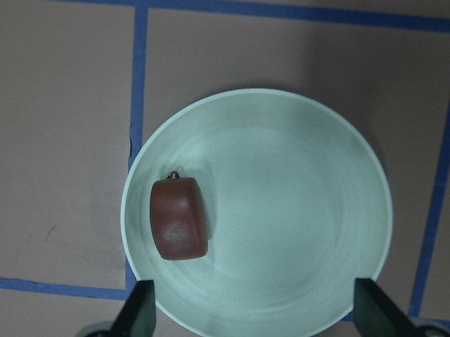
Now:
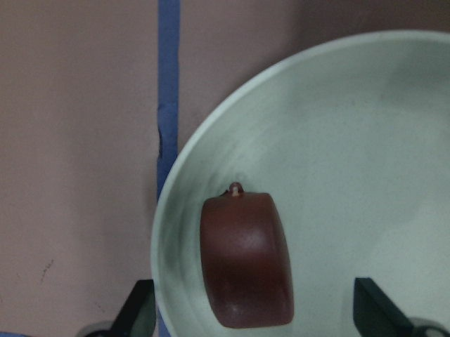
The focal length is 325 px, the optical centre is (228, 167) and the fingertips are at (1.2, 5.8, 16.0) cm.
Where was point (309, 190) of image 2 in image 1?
[221, 178]
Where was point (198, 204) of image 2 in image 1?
[152, 186]
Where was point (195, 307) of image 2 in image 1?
[149, 254]
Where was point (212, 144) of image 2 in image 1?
[160, 147]
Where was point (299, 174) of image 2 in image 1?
[215, 168]
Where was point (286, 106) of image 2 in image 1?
[205, 126]
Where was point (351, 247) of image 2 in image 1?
[249, 215]
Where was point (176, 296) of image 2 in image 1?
[135, 243]
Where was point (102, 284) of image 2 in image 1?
[88, 241]
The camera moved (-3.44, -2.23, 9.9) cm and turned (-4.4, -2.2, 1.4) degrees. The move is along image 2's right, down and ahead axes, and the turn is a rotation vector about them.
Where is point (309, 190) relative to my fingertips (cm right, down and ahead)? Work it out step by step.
Match in image 1: (221, 178)
Lens distortion: small
Corrected for the turn = (221, 178) rotated by (4.4, 2.2, -1.4) degrees = (233, 153)
Disparity in x = 233 − 309 = -76 px
Pixels from centre = 233 − 228 = 5 px
Depth = (focal length × move right − pixels from centre × move ahead) / disparity = (325 × (-3.44) − 5 × 9.9) / (-76) = (-1118 − 49.5) / (-76) = -1167.5 / (-76) = 15.4 cm
Right of the camera = (x − centre x) × depth / focal length = (309 − 228) × 15.4 / 325 = 3.8 cm
Down from the camera = (y − centre y) × depth / focal length = (190 − 167) × 15.4 / 325 = 1.1 cm
From the fingertips = (right, down, depth) − fingertips = (3.8, 1.1, 15.4) − (1.2, 5.8, 16.0) = (2.6, -4.7, -0.6) cm
Between the fingers? no
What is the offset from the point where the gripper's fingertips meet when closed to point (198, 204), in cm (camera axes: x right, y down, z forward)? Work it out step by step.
Match in image 1: (152, 186)
Lens distortion: small
Corrected for the turn = (152, 186) rotated by (4.4, 2.2, -1.4) degrees = (165, 163)
Disparity in y = 163 − 204 = -41 px
Pixels from centre = 163 − 167 = -4 px
Depth = (focal length × move down − pixels from centre × move ahead) / disparity = (325 × (-2.23) − (-4) × 9.9) / (-41) = (-724.75 − (-39.6)) / (-41) = -685.15 / (-41) = 16.7 cm
Right of the camera = (x − centre x) × depth / focal length = (198 − 228) × 16.7 / 325 = -1.5 cm
Down from the camera = (y − centre y) × depth / focal length = (204 − 167) × 16.7 / 325 = 1.9 cm
From the fingertips = (right, down, depth) − fingertips = (-1.5, 1.9, 16.7) − (1.2, 5.8, 16.0) = (-2.7, -3.9, 0.7) cm
Between the fingers? no
